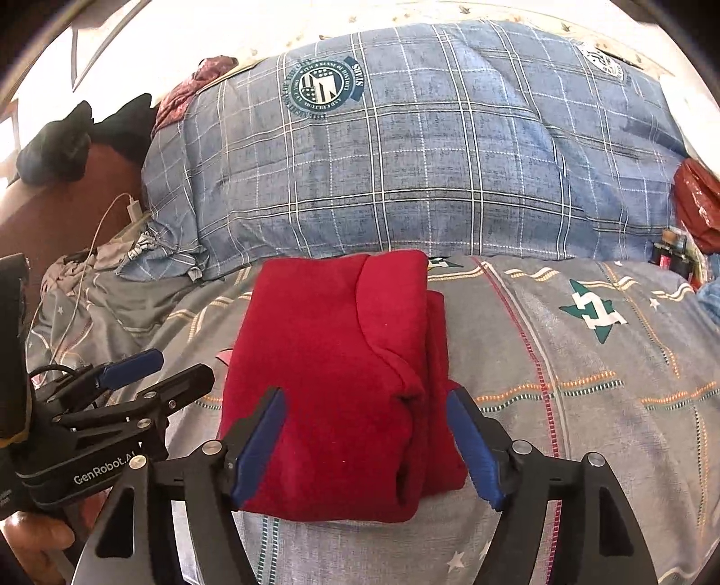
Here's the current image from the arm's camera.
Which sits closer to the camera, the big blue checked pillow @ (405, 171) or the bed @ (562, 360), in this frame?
the bed
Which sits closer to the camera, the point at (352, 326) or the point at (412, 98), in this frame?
the point at (352, 326)
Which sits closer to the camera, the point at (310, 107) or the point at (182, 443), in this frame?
the point at (182, 443)
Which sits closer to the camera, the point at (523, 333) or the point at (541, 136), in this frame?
the point at (523, 333)
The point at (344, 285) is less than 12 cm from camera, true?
no
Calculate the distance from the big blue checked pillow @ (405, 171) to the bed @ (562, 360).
about 36.9 cm
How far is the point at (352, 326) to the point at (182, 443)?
about 20.1 cm
